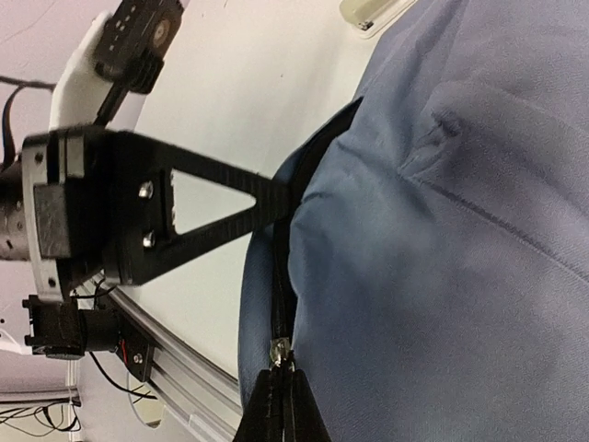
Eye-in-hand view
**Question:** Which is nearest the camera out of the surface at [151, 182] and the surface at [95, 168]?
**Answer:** the surface at [95, 168]

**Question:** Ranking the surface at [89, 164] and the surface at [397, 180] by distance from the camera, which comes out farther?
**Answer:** the surface at [397, 180]

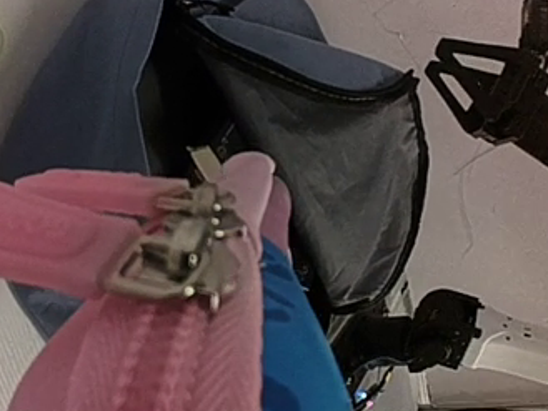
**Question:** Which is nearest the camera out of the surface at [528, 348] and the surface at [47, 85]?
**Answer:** the surface at [47, 85]

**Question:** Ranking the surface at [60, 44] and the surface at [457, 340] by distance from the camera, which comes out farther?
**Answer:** the surface at [457, 340]

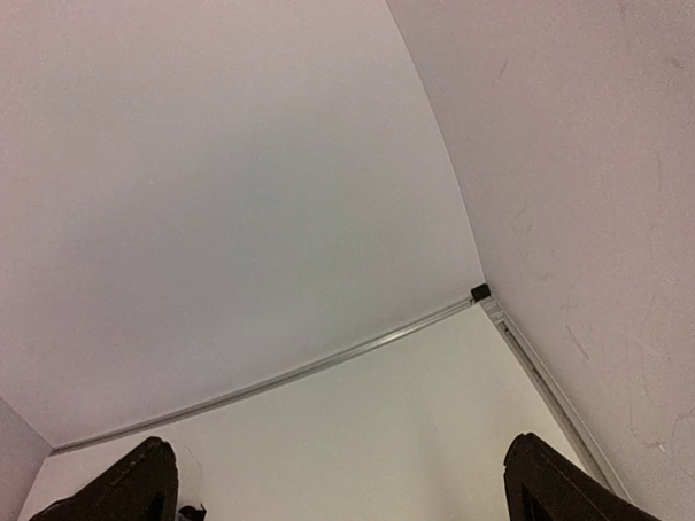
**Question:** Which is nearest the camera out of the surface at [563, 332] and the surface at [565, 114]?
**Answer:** the surface at [565, 114]

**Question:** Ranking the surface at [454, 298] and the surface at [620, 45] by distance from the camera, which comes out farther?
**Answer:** the surface at [454, 298]

